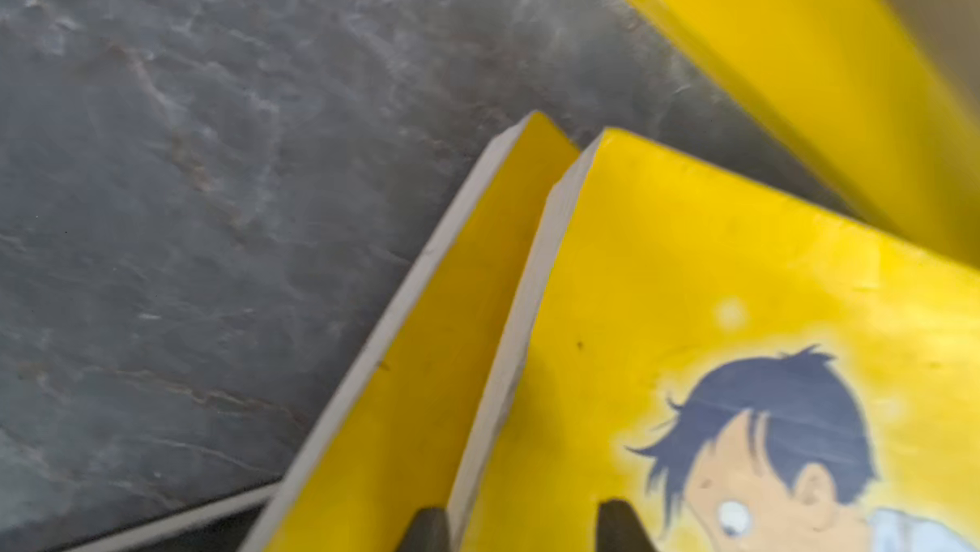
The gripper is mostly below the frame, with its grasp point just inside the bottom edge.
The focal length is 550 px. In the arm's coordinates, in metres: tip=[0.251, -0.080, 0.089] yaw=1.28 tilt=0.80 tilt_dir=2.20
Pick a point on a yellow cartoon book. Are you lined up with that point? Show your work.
Yellow cartoon book: pixel (952, 493)
Going straight down, the gripper lands at: (473, 522)
Gap right in the image ≈ 0.103 m
Gap up in the image ≈ -0.002 m
Image right, in the arm's axes = (cos(yaw), sin(yaw)) = (cos(1.28), sin(1.28)) = (0.287, 0.958)
Image up, in the arm's axes = (-sin(yaw), cos(yaw)) = (-0.958, 0.287)
Move = gap right × image right + gap up × image up = 0.103 × (0.287, 0.958) + (-0.002) × (-0.958, 0.287) = (0.031, 0.098) m
New position = tip + move = (0.251, -0.080) + (0.031, 0.098) = (0.282, 0.018) m
Length of the move = √(0.031² + 0.098²) = 0.103 m
Lined up (within 0.02 m)? 0.103 ≥ 0.02, so no
